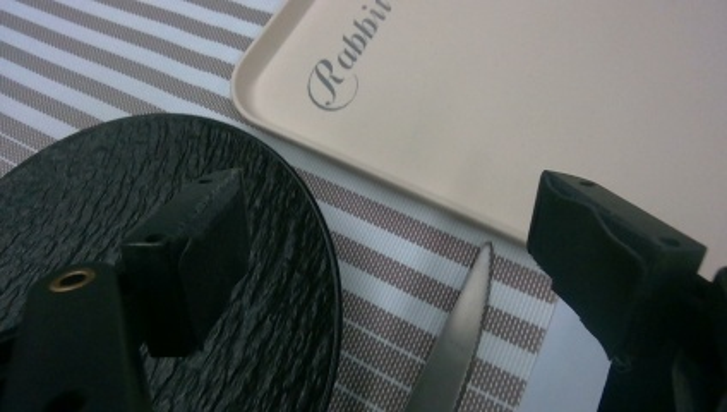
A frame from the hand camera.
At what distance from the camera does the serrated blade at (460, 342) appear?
Approx. 0.158 metres.
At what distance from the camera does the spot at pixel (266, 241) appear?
Approx. 0.173 metres.
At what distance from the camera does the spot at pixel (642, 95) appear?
Approx. 0.191 metres.
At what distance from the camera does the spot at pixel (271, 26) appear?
Approx. 0.224 metres.
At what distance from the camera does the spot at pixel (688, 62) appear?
Approx. 0.196 metres.
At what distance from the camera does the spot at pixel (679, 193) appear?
Approx. 0.171 metres.
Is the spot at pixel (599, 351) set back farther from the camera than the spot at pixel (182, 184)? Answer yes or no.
No.
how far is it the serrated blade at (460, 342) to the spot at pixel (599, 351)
Approx. 0.056 metres.
